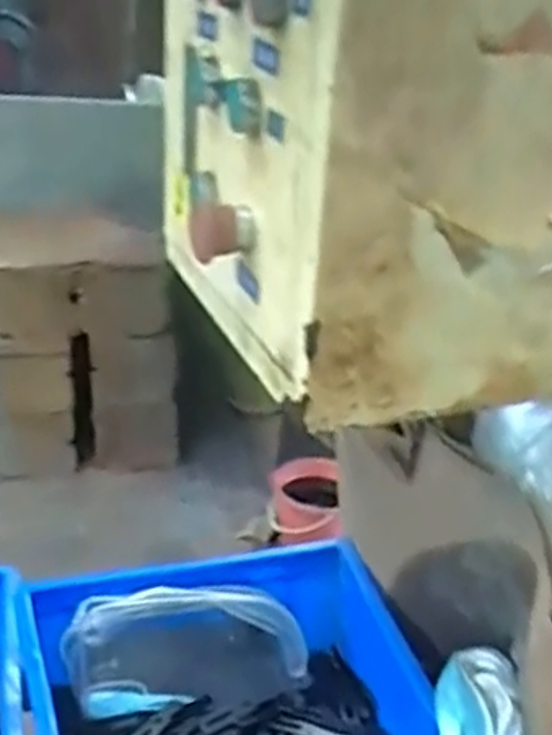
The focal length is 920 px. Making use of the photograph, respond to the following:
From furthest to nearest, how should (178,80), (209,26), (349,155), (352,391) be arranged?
1. (178,80)
2. (209,26)
3. (352,391)
4. (349,155)

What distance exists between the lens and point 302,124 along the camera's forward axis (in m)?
0.48

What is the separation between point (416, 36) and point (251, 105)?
130 mm

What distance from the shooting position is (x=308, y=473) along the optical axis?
2.16 meters

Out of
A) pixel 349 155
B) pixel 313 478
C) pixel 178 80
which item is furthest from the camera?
pixel 313 478

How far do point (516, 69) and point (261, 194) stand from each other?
0.505ft

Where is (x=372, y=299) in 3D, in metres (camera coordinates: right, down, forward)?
(0.052, -0.036, 0.492)

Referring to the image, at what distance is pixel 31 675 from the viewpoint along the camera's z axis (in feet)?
2.25

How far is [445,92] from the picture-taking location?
1.495 feet

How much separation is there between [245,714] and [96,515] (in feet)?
5.05

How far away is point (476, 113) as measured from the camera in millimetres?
469

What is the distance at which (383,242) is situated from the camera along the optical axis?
0.48 m

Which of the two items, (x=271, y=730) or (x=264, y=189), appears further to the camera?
(x=271, y=730)

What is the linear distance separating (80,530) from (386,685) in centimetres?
157.9

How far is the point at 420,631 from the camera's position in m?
0.73

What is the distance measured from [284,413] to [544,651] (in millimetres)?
1833

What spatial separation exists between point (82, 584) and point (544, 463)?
0.43 metres

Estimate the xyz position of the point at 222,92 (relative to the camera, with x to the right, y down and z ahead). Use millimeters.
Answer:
(-32, -171, 591)

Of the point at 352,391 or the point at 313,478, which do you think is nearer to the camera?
the point at 352,391

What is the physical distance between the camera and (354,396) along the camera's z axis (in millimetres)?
519

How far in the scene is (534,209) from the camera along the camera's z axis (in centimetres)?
50.3

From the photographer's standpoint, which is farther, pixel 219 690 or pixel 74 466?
pixel 74 466

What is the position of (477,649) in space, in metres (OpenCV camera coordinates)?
(0.148, 0.207, 0.657)
